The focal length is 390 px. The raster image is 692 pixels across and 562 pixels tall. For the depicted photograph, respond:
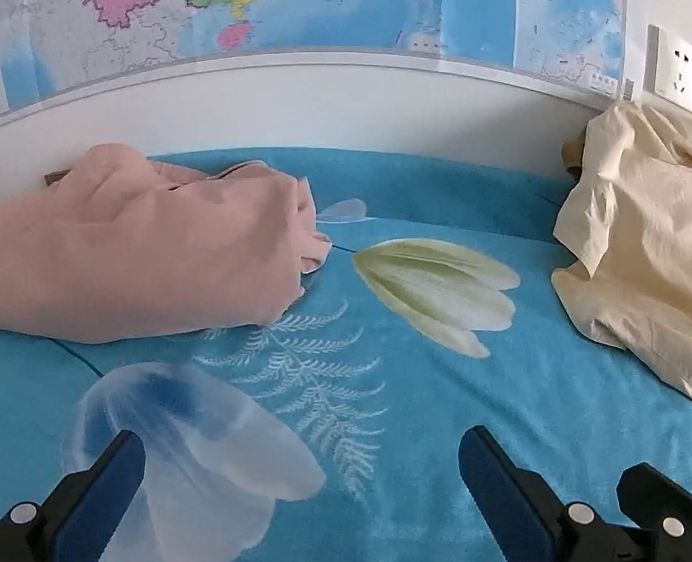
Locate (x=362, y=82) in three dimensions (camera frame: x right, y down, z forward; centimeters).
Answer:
(2.1, -19.9, 35.3)

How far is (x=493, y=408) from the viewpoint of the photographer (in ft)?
0.656

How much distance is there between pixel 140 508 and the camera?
14.2 cm

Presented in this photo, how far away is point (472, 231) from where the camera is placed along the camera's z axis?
34.6 cm

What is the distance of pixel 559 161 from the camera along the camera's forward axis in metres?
0.371

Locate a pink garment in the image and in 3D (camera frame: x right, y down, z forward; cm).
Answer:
[121, 262], at (-14.0, -1.5, 21.6)

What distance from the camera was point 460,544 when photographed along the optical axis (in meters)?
0.139

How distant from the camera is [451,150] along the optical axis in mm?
385

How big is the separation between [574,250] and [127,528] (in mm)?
347

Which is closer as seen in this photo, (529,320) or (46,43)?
(529,320)

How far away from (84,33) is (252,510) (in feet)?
1.667

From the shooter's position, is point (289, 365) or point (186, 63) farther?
point (186, 63)

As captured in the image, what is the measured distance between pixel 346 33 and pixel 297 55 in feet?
0.177

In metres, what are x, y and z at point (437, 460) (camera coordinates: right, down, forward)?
(0.048, 0.088, 0.174)

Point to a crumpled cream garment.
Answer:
[675, 267]

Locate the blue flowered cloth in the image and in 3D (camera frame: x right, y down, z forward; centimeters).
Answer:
[329,550], at (-0.4, 11.4, 13.6)

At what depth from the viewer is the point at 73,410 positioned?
7.16 inches

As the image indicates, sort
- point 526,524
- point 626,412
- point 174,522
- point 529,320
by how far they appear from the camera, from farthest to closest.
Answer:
point 529,320 > point 626,412 > point 174,522 > point 526,524

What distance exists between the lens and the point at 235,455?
0.565 feet

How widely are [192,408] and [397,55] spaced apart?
0.352 metres
